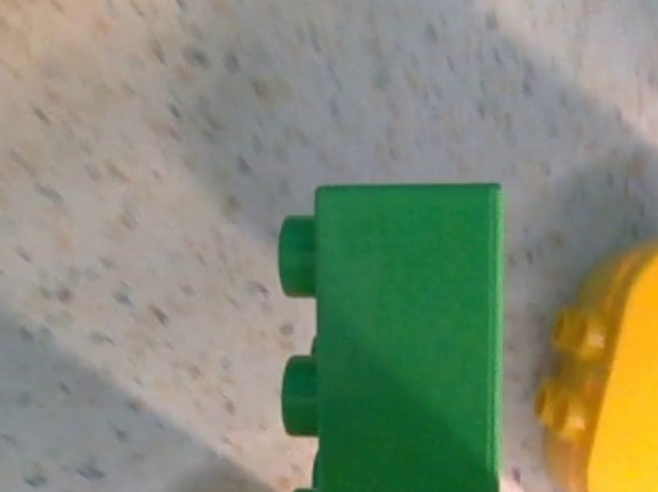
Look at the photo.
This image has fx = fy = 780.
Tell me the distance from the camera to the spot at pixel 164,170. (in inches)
Maybe 6.8 in.

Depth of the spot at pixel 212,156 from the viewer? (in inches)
It's roughly 6.8 in from the lens.

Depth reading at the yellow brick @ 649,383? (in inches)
Close to 5.3 in.

